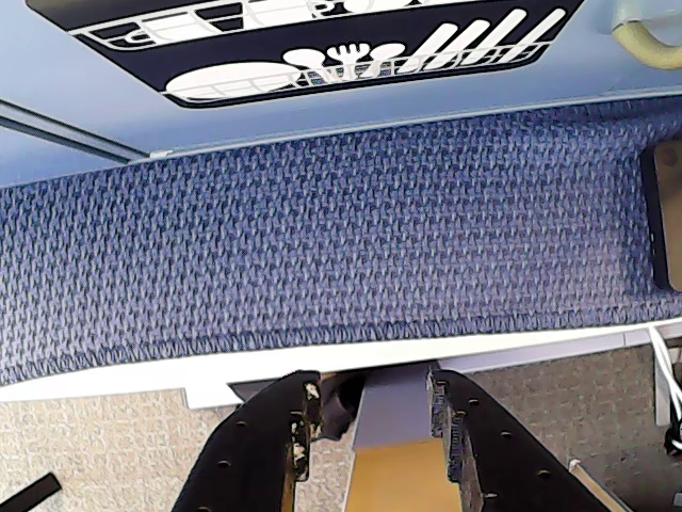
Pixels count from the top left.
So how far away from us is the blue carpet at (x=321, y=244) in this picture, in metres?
About 0.289 metres

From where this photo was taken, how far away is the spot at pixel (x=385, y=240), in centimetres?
About 28.9 centimetres

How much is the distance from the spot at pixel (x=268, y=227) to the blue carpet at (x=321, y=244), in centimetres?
About 2.3 centimetres

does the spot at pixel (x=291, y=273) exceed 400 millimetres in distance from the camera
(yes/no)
No

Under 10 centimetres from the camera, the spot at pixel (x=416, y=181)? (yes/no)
No

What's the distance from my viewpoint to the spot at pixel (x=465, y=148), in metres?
About 0.286 metres

